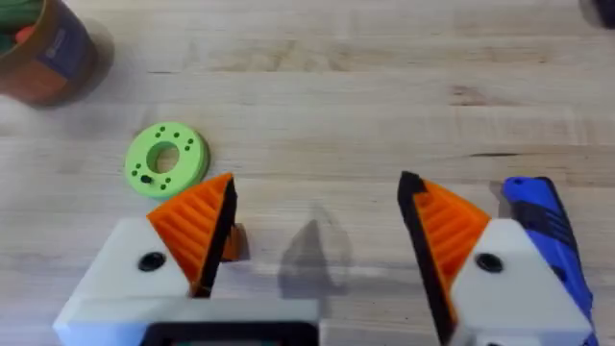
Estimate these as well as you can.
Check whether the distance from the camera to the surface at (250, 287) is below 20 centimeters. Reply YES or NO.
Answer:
NO
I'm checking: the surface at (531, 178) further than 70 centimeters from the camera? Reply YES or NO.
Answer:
NO
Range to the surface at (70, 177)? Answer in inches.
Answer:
16.1 inches or so.
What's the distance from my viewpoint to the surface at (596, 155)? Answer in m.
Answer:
0.364 meters or so.
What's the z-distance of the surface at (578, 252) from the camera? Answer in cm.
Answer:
Roughly 33.8 centimeters.
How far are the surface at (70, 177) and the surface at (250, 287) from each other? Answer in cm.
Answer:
About 25.2 centimeters apart.
